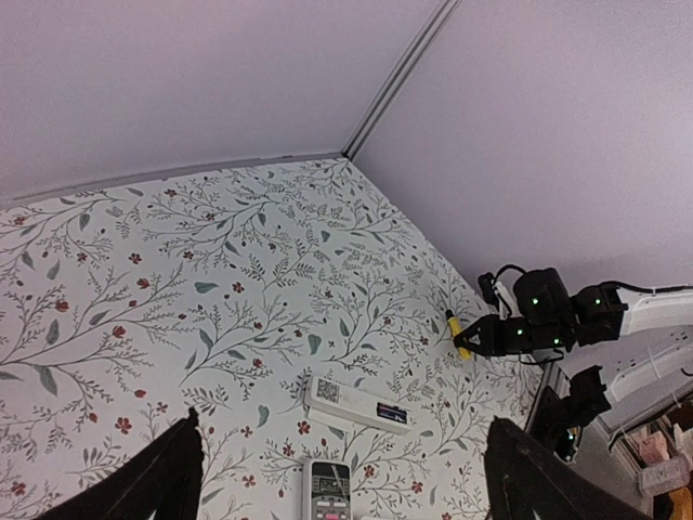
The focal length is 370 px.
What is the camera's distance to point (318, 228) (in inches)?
25.80

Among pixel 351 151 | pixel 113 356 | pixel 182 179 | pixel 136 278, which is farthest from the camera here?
pixel 351 151

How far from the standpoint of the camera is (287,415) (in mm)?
391

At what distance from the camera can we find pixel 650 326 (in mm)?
411

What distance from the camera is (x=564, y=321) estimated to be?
454mm

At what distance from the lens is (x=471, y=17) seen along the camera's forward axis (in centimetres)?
68.6

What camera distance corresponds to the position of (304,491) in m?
0.327

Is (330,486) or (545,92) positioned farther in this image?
(545,92)

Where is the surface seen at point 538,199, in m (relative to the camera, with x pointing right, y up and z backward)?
(0.419, 0.118, -0.712)

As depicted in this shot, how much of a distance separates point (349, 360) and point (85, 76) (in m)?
0.508

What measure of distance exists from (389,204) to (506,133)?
31.4 cm

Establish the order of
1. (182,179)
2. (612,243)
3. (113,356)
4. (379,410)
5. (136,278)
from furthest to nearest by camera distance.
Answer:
(612,243)
(182,179)
(379,410)
(136,278)
(113,356)

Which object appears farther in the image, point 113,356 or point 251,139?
point 251,139

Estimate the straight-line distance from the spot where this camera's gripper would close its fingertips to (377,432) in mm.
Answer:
382

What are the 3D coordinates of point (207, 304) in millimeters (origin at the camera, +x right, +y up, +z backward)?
(-168, -62, -434)

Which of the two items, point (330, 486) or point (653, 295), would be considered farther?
point (653, 295)

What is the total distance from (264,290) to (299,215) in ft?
0.651

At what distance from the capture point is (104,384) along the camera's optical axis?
0.303 metres

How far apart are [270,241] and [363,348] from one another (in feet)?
0.713

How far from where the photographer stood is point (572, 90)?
0.606 meters

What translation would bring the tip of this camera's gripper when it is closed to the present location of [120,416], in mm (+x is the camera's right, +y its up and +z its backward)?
(-217, -105, -198)

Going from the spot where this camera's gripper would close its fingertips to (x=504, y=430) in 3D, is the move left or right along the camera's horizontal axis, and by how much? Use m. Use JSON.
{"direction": "right", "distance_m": 0.042}

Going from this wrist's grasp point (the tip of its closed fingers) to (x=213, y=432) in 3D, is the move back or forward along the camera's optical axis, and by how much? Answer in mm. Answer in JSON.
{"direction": "forward", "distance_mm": 240}

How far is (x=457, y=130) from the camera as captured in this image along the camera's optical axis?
785 millimetres

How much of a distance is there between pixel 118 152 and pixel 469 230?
731mm

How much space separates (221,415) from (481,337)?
414 millimetres

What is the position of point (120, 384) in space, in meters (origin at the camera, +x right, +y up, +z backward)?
(-0.225, -0.131, -0.314)
